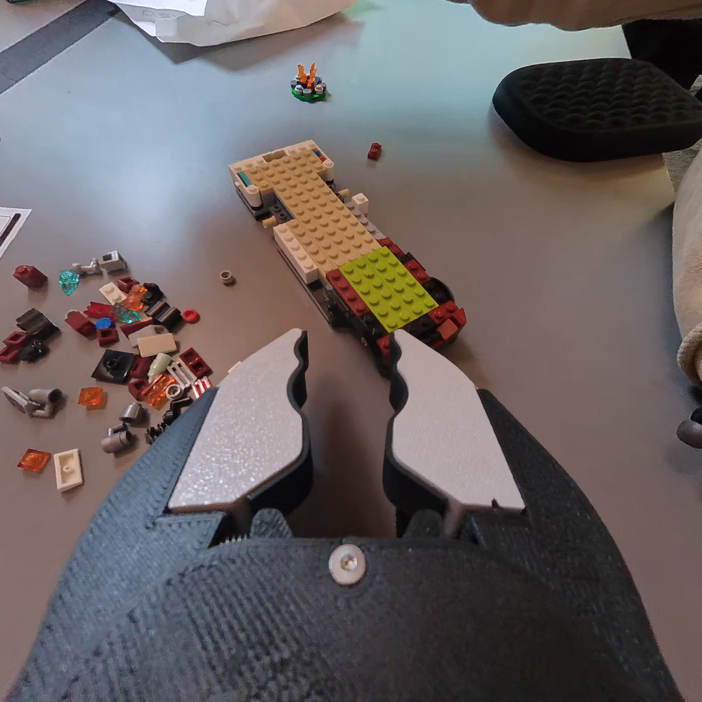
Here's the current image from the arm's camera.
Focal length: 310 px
camera-to-grey table near (x=518, y=305) distance	193 millimetres
distance from camera to the surface at (x=123, y=493)	63 millimetres
Euclidean distance the grey table near (x=518, y=305) to the surface at (x=407, y=18)	418 millimetres
the surface at (x=407, y=18) camera range	376 millimetres
range to the surface at (x=606, y=21)	220 millimetres
range the surface at (x=589, y=33) to the surface at (x=606, y=21)	256 millimetres
camera-to-surface at (x=503, y=584) distance	47 millimetres
depth to the surface at (x=589, y=33)	384 millimetres
